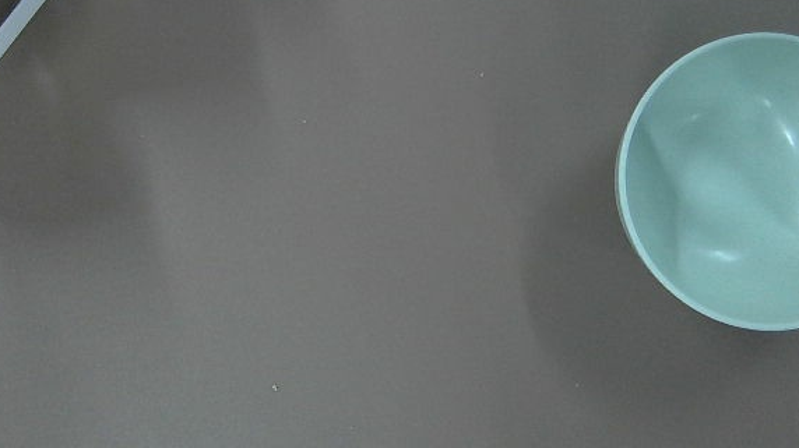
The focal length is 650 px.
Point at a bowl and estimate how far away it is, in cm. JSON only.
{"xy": [734, 175], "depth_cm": 35.1}
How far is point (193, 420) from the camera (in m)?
0.348
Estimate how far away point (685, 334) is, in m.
0.347
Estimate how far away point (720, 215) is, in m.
0.350
